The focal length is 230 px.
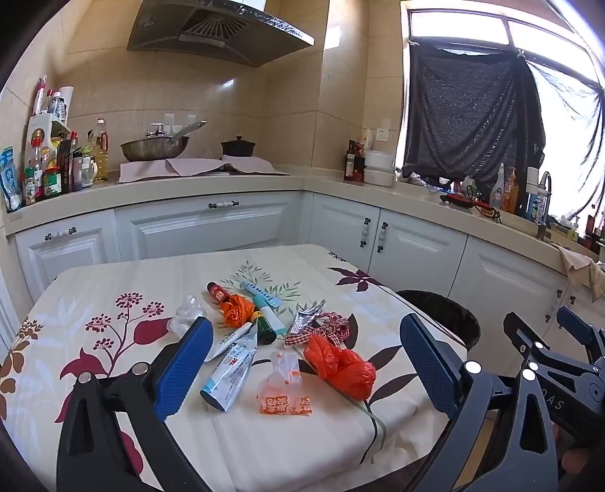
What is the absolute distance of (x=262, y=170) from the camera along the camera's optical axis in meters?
0.955

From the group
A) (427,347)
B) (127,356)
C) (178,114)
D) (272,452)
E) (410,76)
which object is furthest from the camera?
(410,76)

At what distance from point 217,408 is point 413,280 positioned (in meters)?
0.776

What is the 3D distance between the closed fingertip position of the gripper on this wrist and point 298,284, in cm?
33.1

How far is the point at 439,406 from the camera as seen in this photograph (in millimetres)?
64

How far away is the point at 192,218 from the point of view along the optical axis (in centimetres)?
72.2

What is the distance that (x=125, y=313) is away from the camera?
29.0cm

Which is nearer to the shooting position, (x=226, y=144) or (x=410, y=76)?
(x=226, y=144)

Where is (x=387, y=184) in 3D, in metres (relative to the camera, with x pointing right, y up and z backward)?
(0.459, 0.391, -1.218)

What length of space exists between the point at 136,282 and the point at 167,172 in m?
0.492

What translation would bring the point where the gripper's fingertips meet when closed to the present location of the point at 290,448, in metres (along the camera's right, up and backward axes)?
(-0.014, -0.146, -0.029)

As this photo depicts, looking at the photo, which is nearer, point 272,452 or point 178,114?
point 272,452

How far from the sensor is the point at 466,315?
20.22 inches

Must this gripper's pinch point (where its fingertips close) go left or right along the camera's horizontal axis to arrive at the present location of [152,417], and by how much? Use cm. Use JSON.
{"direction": "left", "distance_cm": 4.3}

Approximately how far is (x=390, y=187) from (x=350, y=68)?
0.797 m

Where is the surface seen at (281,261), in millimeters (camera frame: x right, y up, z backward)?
(-58, -17, -559)

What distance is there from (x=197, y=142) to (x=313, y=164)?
669 mm

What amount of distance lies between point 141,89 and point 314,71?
0.932m

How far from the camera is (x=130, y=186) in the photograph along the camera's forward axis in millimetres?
511

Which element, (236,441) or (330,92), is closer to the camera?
(236,441)

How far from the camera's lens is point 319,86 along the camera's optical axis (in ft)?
3.214

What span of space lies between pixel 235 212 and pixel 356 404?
77.4cm

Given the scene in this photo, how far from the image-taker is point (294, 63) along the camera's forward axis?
1032 mm

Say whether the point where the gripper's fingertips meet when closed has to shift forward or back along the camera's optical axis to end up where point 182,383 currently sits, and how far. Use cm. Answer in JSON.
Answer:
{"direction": "back", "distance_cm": 5.8}

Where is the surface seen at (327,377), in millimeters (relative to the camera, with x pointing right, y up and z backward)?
(24, -138, -234)

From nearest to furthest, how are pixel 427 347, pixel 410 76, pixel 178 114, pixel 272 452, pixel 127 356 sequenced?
1. pixel 427 347
2. pixel 272 452
3. pixel 127 356
4. pixel 178 114
5. pixel 410 76

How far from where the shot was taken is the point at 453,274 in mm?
675
